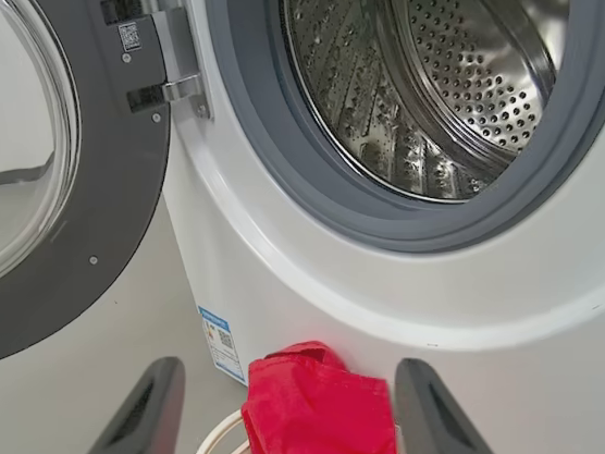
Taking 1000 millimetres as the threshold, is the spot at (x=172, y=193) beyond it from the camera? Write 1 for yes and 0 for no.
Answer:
0
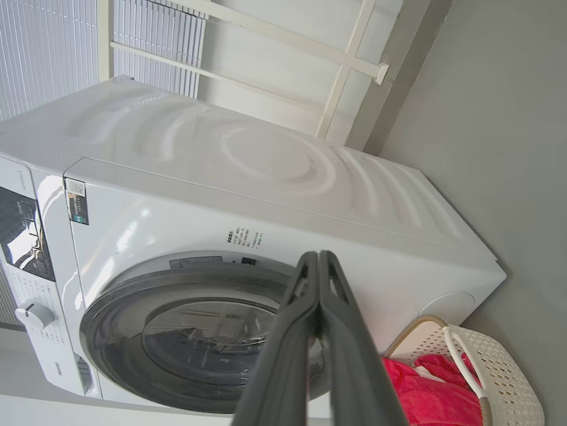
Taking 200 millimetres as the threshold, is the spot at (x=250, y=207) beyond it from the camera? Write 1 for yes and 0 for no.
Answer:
1
